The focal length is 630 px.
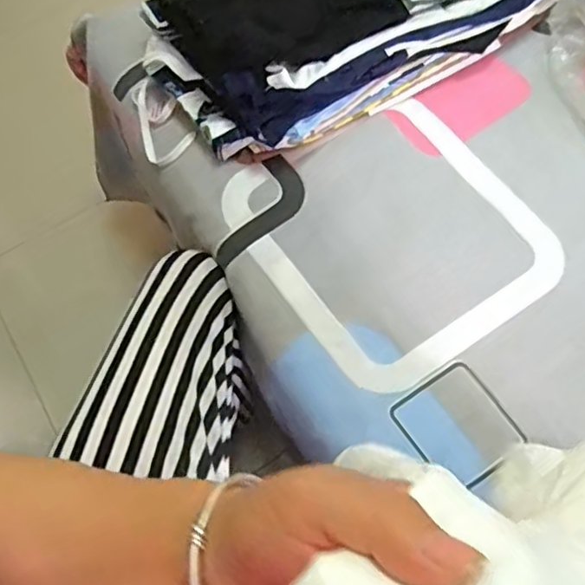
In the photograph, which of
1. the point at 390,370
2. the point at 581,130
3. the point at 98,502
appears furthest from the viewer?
the point at 581,130

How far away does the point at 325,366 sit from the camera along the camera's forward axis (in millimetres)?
631

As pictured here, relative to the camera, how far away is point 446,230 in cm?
65.0

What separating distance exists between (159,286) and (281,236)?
13.7cm

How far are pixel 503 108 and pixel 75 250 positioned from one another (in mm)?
817

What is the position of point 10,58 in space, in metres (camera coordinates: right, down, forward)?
(-0.765, -0.637, 1.707)

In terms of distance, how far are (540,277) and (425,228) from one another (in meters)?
0.127

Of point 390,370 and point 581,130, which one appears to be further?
point 581,130

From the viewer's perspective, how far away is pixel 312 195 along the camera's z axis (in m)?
0.674

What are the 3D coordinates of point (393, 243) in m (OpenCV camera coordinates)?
(0.106, -0.051, 0.651)

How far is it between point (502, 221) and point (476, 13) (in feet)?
0.788

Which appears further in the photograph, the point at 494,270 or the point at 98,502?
the point at 494,270

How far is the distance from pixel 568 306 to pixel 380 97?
29.9 cm

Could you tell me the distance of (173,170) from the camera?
0.720m

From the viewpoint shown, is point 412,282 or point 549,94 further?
point 549,94

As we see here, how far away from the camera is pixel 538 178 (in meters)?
0.676

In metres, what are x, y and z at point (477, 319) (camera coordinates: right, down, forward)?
(0.184, 0.027, 0.623)

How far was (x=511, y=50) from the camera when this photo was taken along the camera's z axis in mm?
729

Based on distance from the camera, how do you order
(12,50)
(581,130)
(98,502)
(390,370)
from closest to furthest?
(98,502) < (390,370) < (581,130) < (12,50)

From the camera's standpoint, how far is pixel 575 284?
63.2 cm

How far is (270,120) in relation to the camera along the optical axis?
0.637 m

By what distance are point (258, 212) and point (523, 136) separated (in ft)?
1.018

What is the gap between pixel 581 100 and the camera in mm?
694
